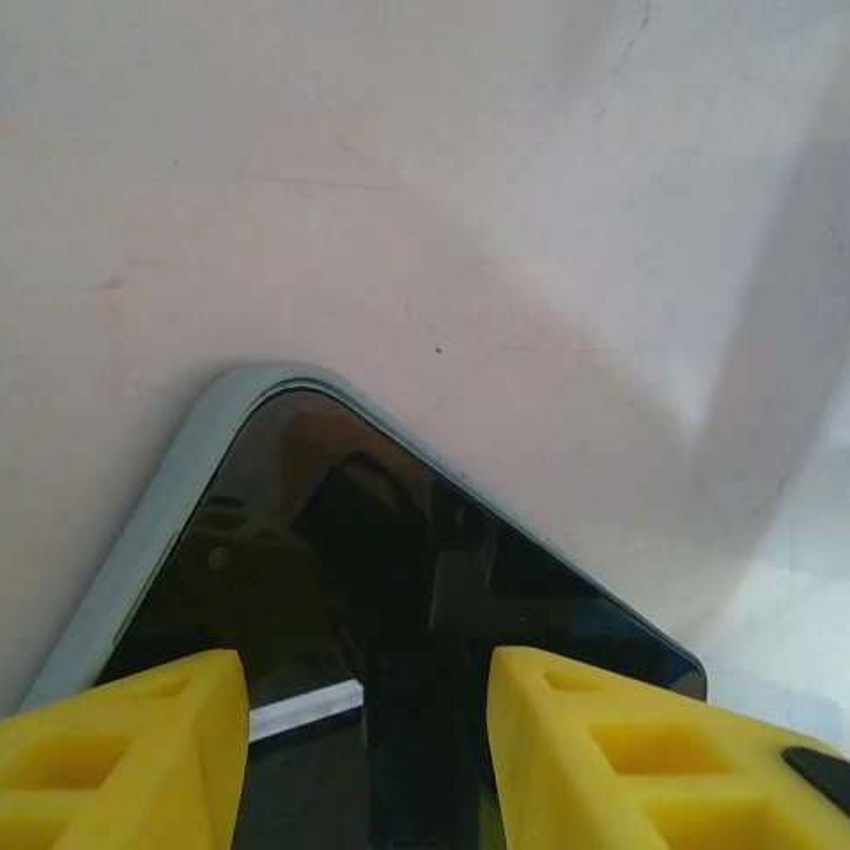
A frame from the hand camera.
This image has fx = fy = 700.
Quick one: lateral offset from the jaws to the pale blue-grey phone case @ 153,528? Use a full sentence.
The arm's lateral step to align the jaws with the pale blue-grey phone case @ 153,528 is 2.7 cm left.
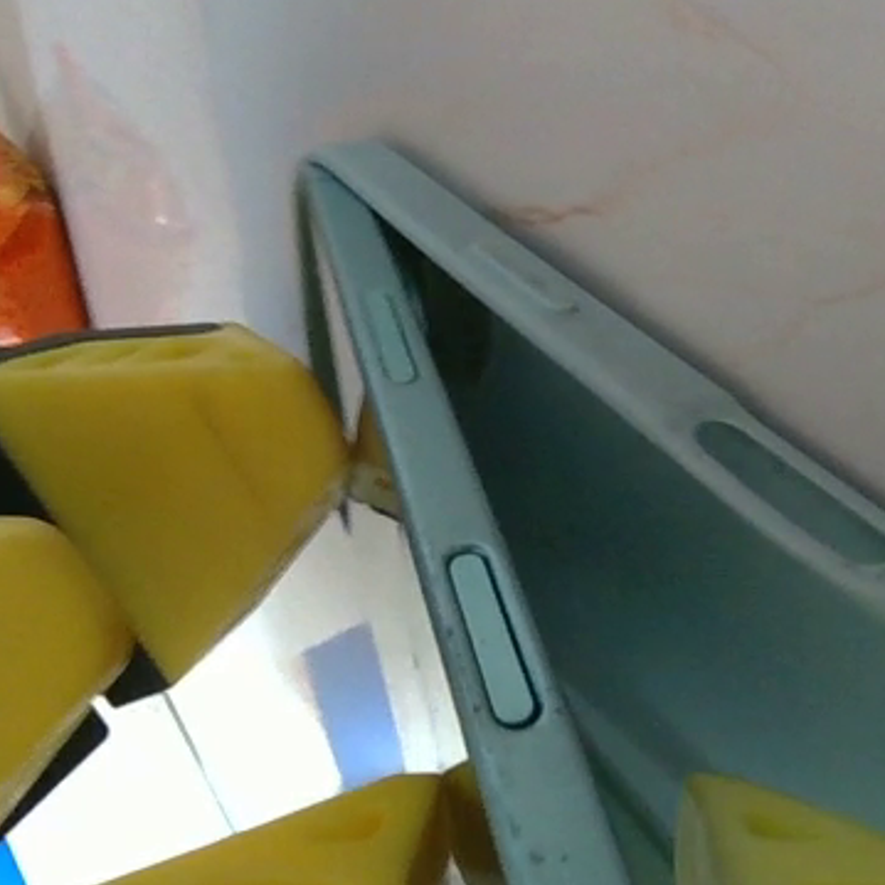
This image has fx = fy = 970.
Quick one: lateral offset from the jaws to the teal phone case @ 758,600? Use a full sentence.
The arm's lateral step to align the jaws with the teal phone case @ 758,600 is 2.0 cm right.
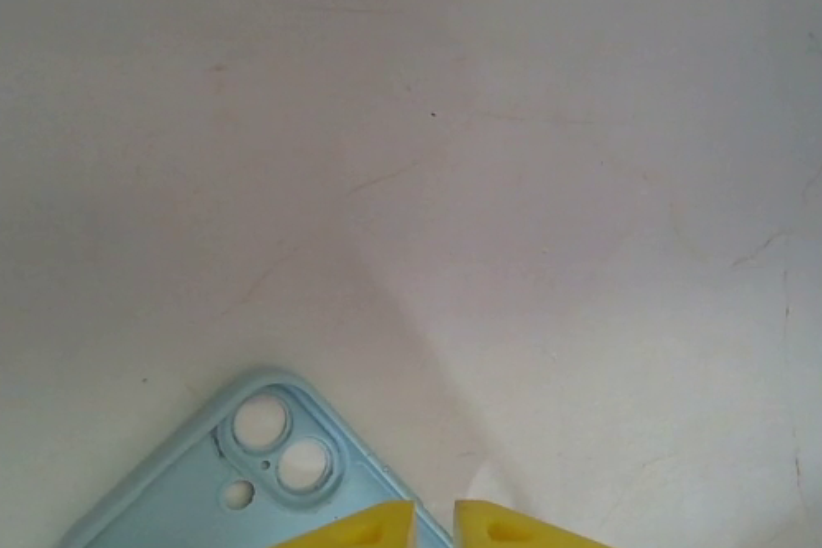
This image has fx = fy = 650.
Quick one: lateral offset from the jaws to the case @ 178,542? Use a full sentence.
The arm's lateral step to align the jaws with the case @ 178,542 is 6.2 cm left.
